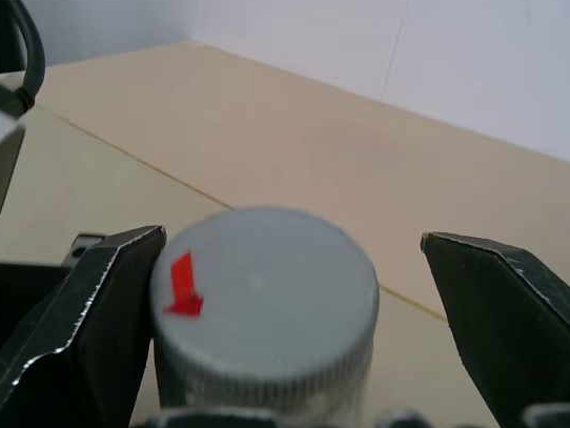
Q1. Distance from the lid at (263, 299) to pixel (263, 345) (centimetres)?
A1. 0.9 cm

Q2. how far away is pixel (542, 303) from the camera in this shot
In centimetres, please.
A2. 6.5 cm

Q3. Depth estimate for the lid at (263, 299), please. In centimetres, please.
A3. 7.3 cm

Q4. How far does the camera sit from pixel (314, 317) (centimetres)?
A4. 7.1 cm

